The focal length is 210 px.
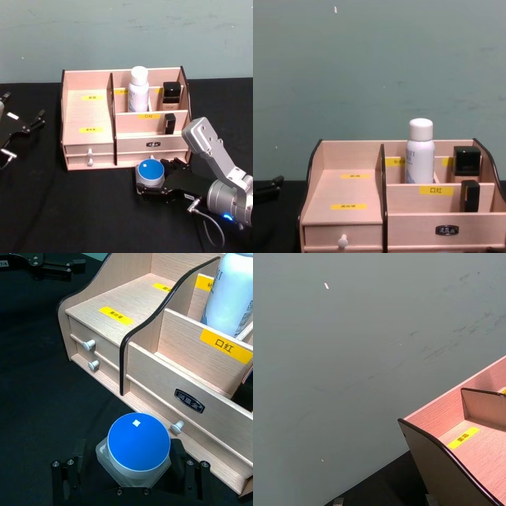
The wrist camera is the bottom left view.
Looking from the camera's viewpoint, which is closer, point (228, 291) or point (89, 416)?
point (228, 291)

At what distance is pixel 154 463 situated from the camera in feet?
0.54

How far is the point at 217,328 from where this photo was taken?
0.694 ft

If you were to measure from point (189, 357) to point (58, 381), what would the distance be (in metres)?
0.18

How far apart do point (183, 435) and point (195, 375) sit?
70 mm

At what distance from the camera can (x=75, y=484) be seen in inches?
4.73

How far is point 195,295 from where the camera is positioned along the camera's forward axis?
0.26 meters

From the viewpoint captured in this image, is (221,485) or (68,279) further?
(68,279)

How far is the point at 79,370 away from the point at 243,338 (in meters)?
0.21

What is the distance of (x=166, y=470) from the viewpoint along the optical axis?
215 millimetres

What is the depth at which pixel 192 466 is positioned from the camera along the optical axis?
0.14 metres

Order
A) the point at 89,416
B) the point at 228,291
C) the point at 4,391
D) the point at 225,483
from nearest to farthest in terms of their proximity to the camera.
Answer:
the point at 228,291, the point at 225,483, the point at 89,416, the point at 4,391

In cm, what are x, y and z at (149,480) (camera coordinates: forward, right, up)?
(17.1, 1.9, -8.3)

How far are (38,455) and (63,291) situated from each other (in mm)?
388

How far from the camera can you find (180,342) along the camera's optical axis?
233 millimetres

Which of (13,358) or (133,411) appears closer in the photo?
(133,411)

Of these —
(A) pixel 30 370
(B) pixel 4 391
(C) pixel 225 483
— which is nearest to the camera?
(C) pixel 225 483

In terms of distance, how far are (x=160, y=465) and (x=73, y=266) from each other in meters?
0.28

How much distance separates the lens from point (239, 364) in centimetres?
19.7

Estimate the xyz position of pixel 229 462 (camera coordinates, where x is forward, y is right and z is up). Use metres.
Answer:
(0.205, 0.101, -0.081)

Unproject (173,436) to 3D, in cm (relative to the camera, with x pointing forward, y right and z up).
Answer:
(23.1, 5.1, -6.3)

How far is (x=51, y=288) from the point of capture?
0.49 m

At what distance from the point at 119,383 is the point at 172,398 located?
0.239ft
